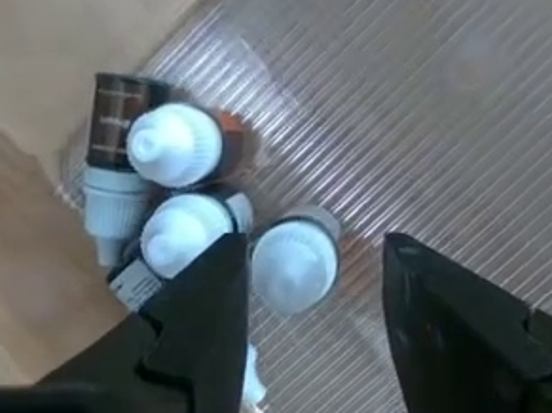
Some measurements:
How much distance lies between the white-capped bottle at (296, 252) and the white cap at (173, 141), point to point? 37 millimeters
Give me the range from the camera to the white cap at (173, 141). 131 millimeters
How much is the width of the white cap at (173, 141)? 20 millimeters
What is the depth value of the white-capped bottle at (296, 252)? 138 millimeters
